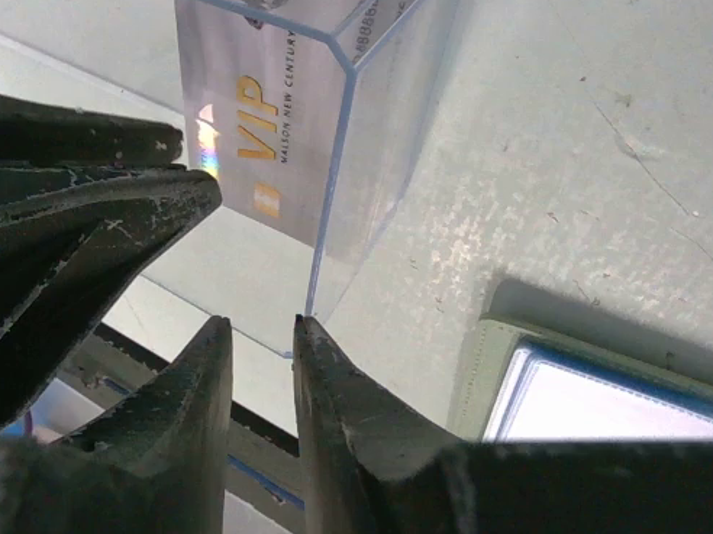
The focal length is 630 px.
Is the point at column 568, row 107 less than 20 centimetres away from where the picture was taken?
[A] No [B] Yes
[B] Yes
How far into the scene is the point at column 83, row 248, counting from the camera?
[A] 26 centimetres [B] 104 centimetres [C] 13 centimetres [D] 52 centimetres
[C] 13 centimetres
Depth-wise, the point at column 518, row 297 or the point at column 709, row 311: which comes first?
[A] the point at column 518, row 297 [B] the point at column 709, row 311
[B] the point at column 709, row 311
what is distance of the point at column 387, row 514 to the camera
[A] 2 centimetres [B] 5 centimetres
[B] 5 centimetres
